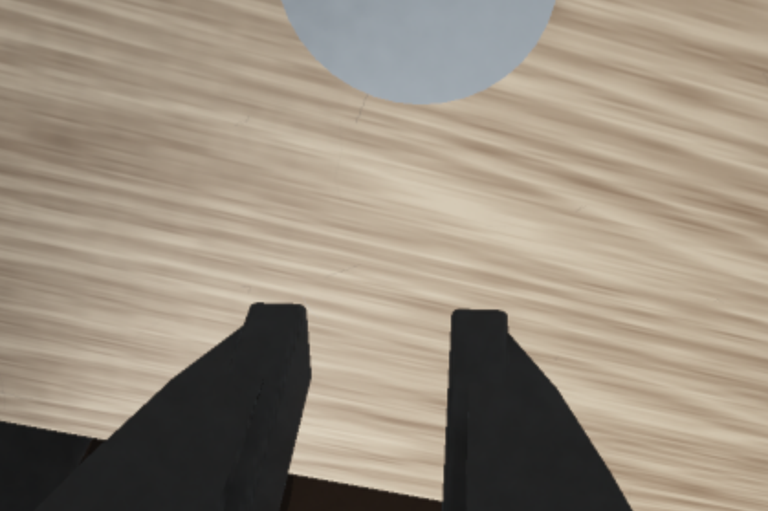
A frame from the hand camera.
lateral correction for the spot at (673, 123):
right
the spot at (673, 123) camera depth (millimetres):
299
